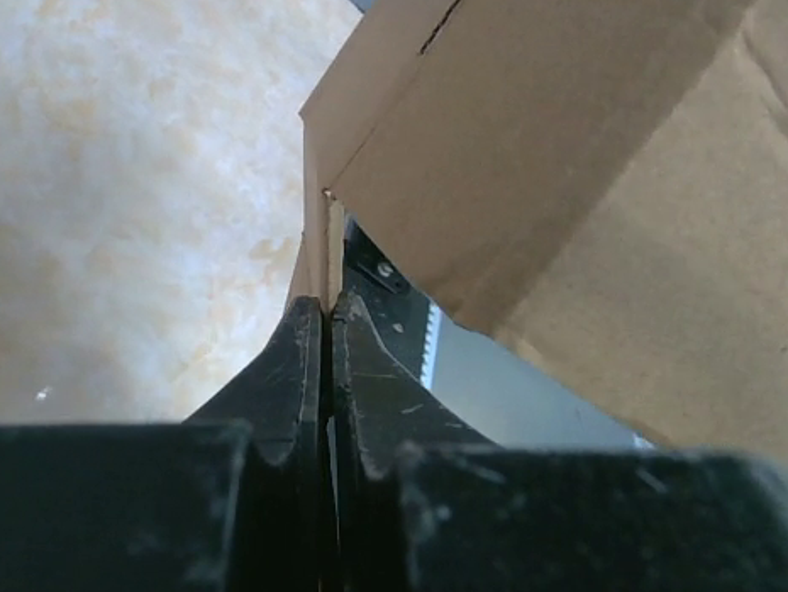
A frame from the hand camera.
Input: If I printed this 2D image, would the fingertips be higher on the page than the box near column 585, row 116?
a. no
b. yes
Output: a.
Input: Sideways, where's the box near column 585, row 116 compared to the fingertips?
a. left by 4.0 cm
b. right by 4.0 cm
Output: b.
